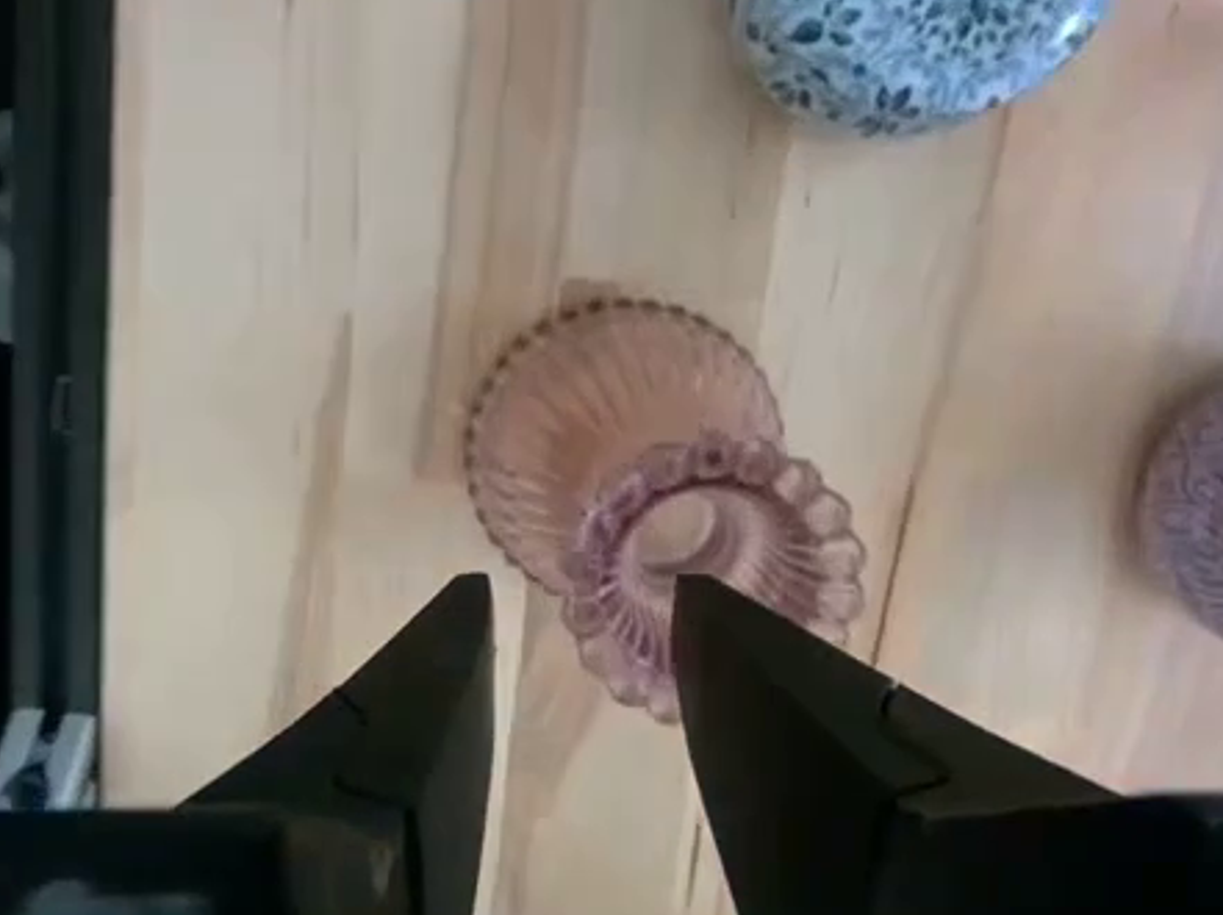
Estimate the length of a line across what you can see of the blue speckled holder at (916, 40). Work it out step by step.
Real size: about 5.7 cm
Edge pixels: (744, 55), (1074, 55)
Apparent size = 1074 - 744 = 330 px
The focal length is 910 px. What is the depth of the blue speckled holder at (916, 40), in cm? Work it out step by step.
Distance from the camera = focal length * real size / apparent size = 910 * 5.7 / 330 = 15.7 cm
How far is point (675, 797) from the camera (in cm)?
21.3
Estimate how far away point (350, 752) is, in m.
0.07
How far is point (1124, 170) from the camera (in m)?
0.19
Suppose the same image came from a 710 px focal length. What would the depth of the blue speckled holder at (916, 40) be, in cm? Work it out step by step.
Distance from the camera = focal length * real size / apparent size = 710 * 5.7 / 330 = 12.3 cm
